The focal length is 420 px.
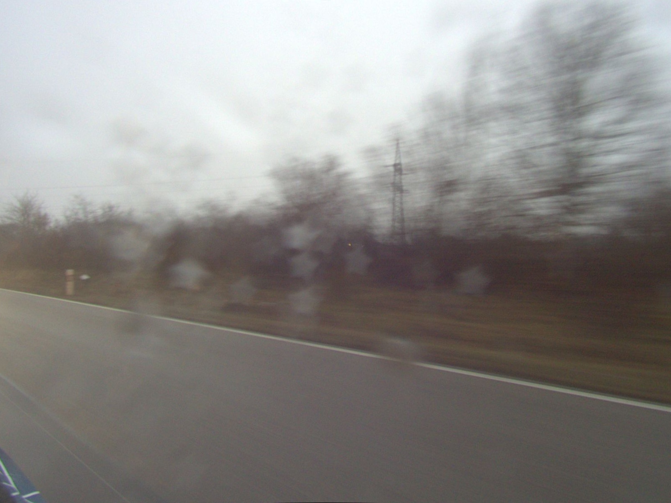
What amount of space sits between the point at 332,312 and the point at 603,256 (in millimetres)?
6112

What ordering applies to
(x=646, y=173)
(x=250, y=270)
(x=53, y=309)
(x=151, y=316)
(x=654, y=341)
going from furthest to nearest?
(x=250, y=270), (x=53, y=309), (x=151, y=316), (x=646, y=173), (x=654, y=341)

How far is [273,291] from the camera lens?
13.0 metres

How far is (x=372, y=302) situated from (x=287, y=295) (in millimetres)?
3113

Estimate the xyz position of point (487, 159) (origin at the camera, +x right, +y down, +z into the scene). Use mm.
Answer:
(3637, -2128, 10045)

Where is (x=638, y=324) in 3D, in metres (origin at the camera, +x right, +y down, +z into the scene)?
(5.01, 1.18, 7.02)

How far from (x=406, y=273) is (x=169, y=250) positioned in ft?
41.3

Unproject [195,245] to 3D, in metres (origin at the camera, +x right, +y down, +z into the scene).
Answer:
(-5.95, -0.24, 17.65)

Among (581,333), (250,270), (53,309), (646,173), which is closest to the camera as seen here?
(581,333)

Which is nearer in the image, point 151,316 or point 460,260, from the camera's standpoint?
point 460,260

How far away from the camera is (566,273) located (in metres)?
8.75

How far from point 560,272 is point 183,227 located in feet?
54.6

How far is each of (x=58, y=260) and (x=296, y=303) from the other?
85.2 ft

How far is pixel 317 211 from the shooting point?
1393cm

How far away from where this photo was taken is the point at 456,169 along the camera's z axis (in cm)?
1185

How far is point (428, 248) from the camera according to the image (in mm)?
10960

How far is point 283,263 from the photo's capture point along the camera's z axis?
13.8 metres

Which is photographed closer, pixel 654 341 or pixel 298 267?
pixel 654 341

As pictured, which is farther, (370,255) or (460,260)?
(370,255)

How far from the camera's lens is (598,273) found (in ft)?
27.6

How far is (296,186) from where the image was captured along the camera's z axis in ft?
50.3

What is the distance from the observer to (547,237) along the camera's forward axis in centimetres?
874

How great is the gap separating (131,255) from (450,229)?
1793cm
